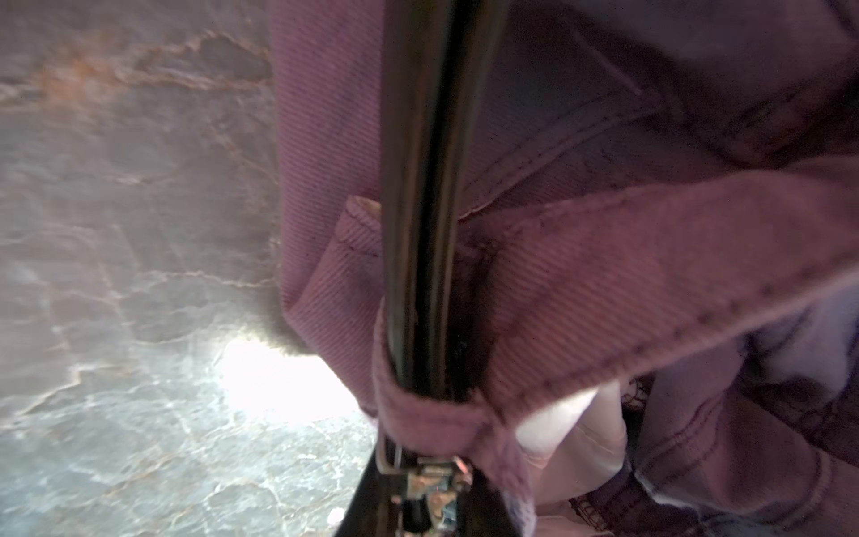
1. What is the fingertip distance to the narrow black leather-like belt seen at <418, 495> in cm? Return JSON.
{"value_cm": 2.4}
